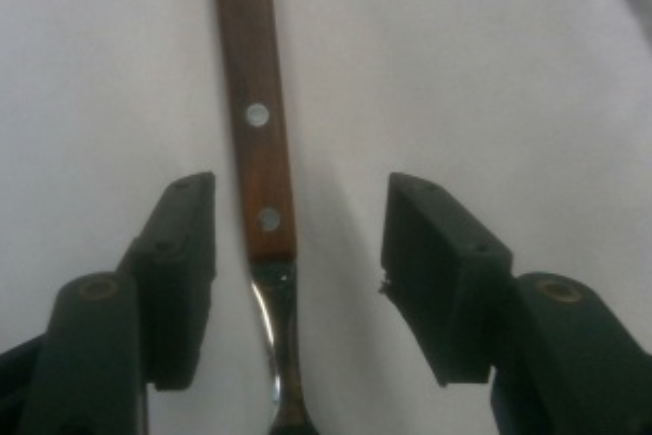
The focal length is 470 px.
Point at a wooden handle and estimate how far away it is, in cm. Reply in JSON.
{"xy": [248, 67], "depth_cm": 12.4}
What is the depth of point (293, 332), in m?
0.119
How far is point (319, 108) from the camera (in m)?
0.131
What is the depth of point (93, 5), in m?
0.133
